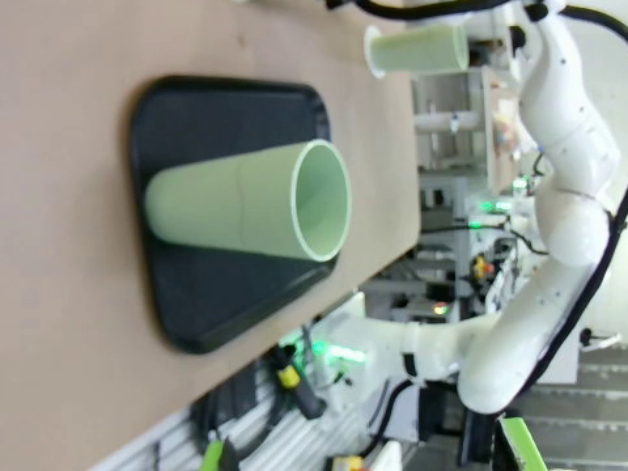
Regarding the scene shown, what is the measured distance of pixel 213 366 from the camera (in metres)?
0.471

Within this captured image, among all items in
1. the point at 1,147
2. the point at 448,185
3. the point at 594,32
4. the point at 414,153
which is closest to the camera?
the point at 1,147

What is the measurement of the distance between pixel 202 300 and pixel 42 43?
279 millimetres

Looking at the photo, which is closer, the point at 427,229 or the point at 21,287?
the point at 21,287

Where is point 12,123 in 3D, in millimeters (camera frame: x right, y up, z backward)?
(-213, 82, -284)

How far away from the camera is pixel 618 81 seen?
3884 mm

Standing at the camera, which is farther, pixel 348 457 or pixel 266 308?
pixel 348 457

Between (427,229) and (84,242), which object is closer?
(84,242)

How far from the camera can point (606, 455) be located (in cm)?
335.4

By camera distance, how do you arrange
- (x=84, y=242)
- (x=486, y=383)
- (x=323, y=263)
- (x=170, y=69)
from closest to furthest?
(x=84, y=242) < (x=170, y=69) < (x=323, y=263) < (x=486, y=383)

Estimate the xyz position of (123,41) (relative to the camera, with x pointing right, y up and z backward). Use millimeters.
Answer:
(-163, 167, -364)

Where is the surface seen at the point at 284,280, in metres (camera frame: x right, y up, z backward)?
(-0.036, -0.055, -0.582)

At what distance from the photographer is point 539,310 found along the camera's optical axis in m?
0.708

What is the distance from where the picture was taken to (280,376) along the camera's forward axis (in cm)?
79.0

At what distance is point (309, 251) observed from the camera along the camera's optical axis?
329 mm

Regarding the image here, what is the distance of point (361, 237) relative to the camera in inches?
30.26

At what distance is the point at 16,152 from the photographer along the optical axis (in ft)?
0.946

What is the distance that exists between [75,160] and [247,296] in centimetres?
25.2

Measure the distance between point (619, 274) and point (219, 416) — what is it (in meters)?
4.916

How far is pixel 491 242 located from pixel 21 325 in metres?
2.266

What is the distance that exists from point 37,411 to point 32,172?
0.578ft

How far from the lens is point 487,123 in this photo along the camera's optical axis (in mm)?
1870

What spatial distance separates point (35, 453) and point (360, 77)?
2.277ft
